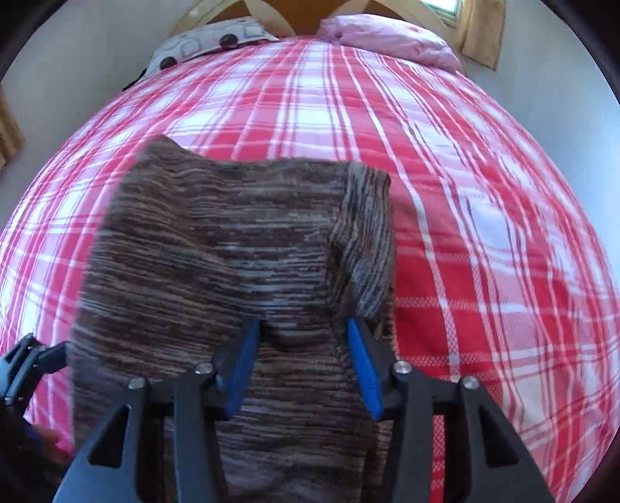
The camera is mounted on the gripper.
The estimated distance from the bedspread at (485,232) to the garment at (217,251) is twenty-two centimetres.
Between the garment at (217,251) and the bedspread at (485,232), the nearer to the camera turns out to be the garment.
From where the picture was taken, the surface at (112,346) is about nine centimetres away.
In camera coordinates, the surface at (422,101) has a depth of thirty-two centimetres.
